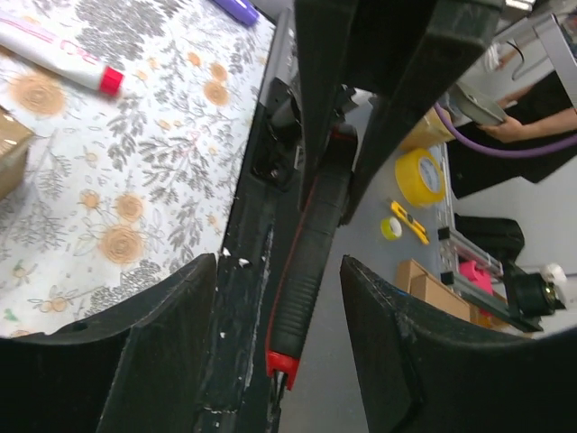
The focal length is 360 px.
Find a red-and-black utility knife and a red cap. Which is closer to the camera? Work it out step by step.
Red-and-black utility knife: at (303, 271), depth ≈ 15.0 cm
Red cap: at (111, 81), depth ≈ 38.0 cm
Depths: 15.0 < 38.0
Closer: red-and-black utility knife
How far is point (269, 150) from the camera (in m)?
0.53
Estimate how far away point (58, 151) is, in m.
0.35
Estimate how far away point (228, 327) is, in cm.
40.7
